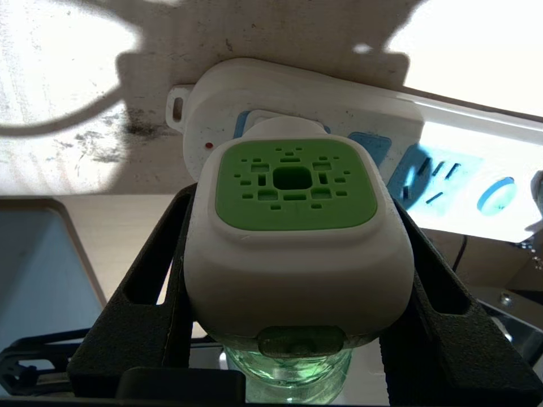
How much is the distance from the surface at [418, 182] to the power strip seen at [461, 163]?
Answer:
Approximately 1.8 cm
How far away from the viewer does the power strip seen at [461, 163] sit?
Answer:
Approximately 15.5 cm
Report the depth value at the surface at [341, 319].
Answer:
Approximately 8.1 cm
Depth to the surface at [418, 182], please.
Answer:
Approximately 16.0 cm
